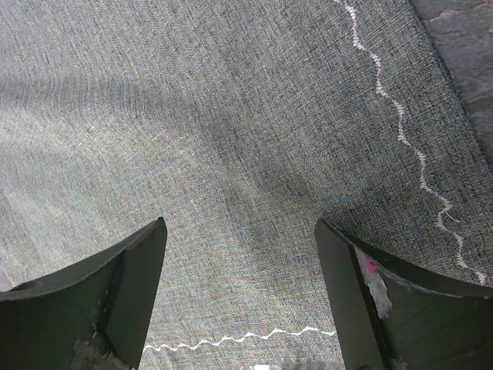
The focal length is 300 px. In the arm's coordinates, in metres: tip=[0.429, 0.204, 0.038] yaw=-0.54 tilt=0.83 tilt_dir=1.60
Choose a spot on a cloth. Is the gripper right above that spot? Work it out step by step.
Cloth: pixel (242, 121)
Where the gripper would land: (263, 215)
Offset right in the picture: about -0.012 m
Offset up in the picture: about 0.052 m
Picture right, in the arm's axes = (cos(yaw), sin(yaw)) = (cos(-0.54), sin(-0.54)) = (0.858, -0.514)
Picture up, in the arm's axes = (-sin(yaw), cos(yaw)) = (0.514, 0.858)
Move = offset right * picture right + offset up * picture up = -0.012 * (0.858, -0.514) + 0.052 * (0.514, 0.858) = (0.016, 0.051) m
Goal = tip + move = (0.429, 0.204) + (0.016, 0.051) = (0.445, 0.255) m
Length of the move = sqrt(0.016^2 + 0.051^2) = 0.053 m
Lined up (within 0.02 m)? 0.053 >= 0.02, so no
